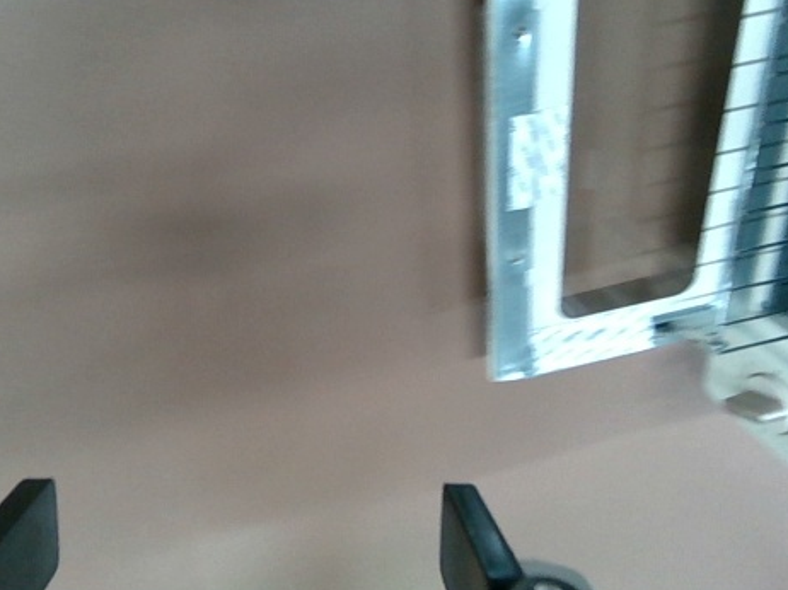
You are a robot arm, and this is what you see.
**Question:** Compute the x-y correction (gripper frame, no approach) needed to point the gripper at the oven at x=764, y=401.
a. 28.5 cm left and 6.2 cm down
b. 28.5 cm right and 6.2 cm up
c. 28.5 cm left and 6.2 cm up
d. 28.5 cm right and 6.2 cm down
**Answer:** d. 28.5 cm right and 6.2 cm down

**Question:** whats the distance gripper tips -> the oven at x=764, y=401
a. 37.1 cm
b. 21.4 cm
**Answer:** a. 37.1 cm

